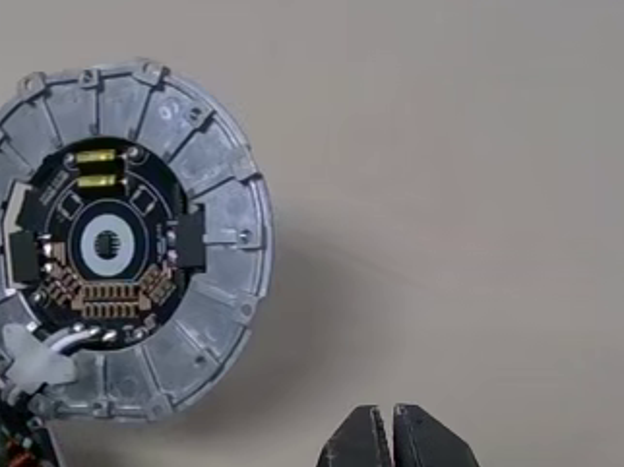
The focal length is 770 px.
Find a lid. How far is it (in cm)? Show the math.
Location: (109, 233)
Edges: (109, 66), (109, 417)
Span in pixels = 417 - 66 = 351 px
Physical span ~ 8.6 cm
Depth = focal length * physical span / span in pixels = 770 * 8.6 / 351 = 18.9 cm
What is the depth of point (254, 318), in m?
0.177
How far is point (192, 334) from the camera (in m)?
0.183
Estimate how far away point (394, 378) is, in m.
0.203
